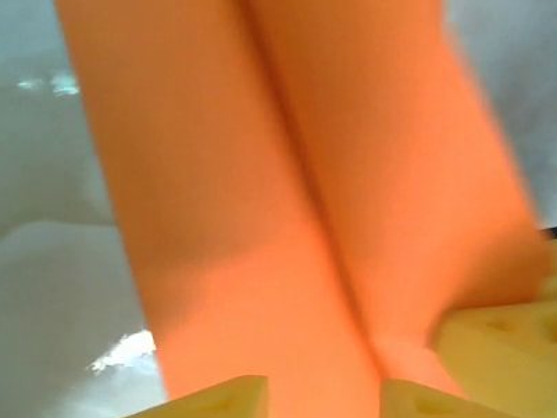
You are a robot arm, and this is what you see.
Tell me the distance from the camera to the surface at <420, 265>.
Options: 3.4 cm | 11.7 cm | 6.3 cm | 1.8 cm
11.7 cm
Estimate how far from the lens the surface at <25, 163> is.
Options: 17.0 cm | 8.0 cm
8.0 cm
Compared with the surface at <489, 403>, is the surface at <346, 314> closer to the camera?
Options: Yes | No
No
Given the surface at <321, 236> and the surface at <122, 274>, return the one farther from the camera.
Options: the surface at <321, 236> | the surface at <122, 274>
the surface at <321, 236>
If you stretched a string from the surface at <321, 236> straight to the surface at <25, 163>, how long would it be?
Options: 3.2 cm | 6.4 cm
6.4 cm
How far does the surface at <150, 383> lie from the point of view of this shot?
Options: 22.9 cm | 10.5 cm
10.5 cm
